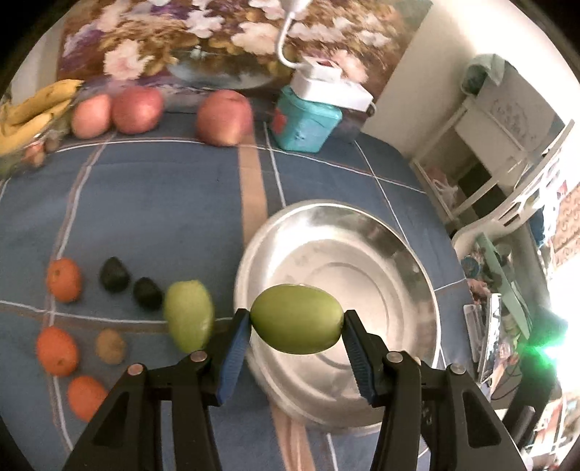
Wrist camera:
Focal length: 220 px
<question>Find the distance between pixel [272, 184] and the camera. No need to be exact.</question>
<answer>25 cm</answer>
<question>Answer this for the image: pixel [185, 203] closer to the camera than the teal box located at [307, 122]? Reply YES or NO.</question>
<answer>YES</answer>
<question>What distance separates the steel plate located at [362, 231] from the large green fruit located at [297, 319]? No need to be exact.</question>
<answer>18 cm</answer>
<question>Give me the depth of the steel plate located at [362, 231]. No need to be exact.</question>
<answer>25 cm</answer>
<question>For pixel [192, 174] and the large green fruit located at [297, 319], whose distance to the camera is larger?</question>
<answer>pixel [192, 174]</answer>
<question>What distance is there between the teal box located at [307, 122] and pixel [185, 203]? No need to be exact.</question>
<answer>19 cm</answer>
